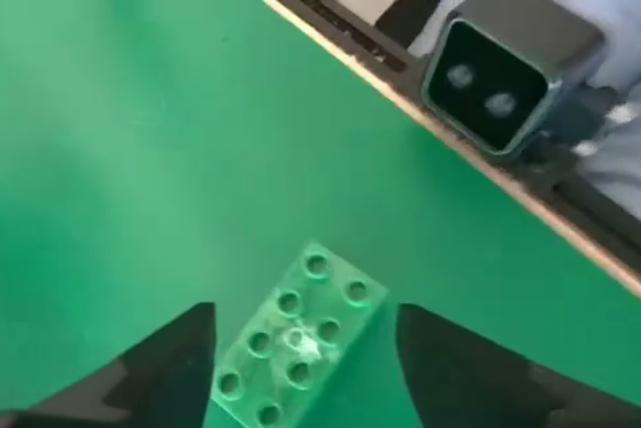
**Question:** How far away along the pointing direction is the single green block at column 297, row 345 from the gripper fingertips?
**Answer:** approx. 0.022 metres

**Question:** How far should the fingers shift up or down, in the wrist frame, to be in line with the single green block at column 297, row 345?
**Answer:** down by 0.021 metres

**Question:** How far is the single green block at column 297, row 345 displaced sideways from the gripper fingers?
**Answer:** left by 0.001 metres

